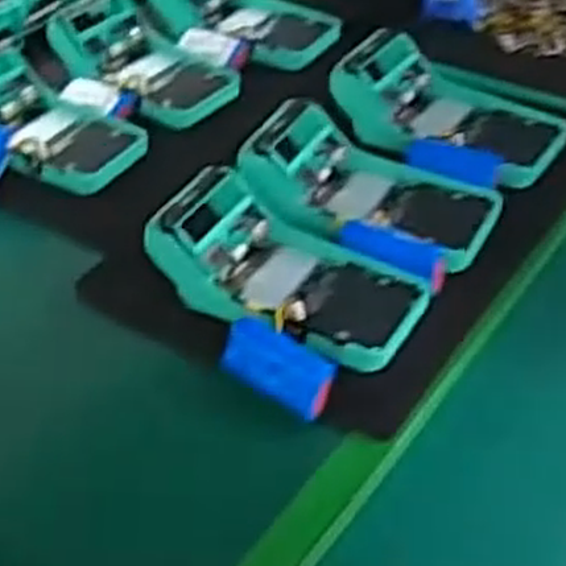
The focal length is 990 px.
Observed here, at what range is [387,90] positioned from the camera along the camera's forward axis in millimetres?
748

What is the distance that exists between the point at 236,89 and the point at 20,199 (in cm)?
20.0

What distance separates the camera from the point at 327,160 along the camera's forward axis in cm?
70.9

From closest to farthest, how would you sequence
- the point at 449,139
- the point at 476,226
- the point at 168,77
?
the point at 476,226, the point at 449,139, the point at 168,77

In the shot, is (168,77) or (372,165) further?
(168,77)

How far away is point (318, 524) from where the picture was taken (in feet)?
1.78

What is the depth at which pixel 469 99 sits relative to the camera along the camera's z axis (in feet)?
2.54

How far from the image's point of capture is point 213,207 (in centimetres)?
65.9

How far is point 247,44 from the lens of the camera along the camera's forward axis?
87.1cm

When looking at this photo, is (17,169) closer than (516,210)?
No

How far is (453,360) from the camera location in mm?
623

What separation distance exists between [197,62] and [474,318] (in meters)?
0.37

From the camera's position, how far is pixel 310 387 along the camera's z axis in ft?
1.87

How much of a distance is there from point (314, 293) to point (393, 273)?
0.169ft

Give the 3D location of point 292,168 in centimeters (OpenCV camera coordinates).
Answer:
(0.6, -7.9, 67.8)

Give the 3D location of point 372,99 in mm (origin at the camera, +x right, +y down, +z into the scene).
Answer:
(68, -139, 745)

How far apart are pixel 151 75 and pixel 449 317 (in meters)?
0.36

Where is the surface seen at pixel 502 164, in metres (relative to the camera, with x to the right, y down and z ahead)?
(0.156, -0.085, 0.702)

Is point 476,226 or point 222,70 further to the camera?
point 222,70

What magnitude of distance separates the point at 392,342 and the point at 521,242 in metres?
0.14

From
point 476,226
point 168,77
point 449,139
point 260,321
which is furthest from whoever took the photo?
point 168,77

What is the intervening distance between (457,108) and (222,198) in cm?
22.2

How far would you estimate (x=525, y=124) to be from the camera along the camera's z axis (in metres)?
0.74
